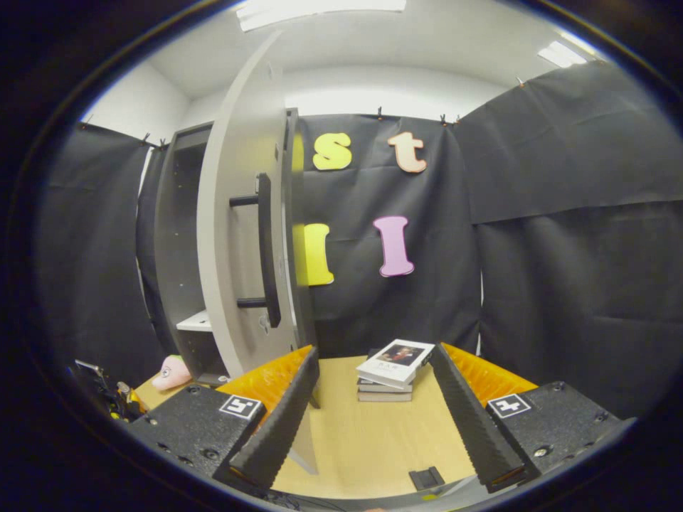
foreground pick, point (x=496, y=249) vs point (x=374, y=167): Point (x=496, y=249)
the open cabinet door at (x=233, y=235) → point (x=237, y=332) length: 3.8 in
farther one between point (x=543, y=164) and the open cabinet door at (x=233, y=235): Point (x=543, y=164)
point (x=435, y=291) camera range: 39.9 in
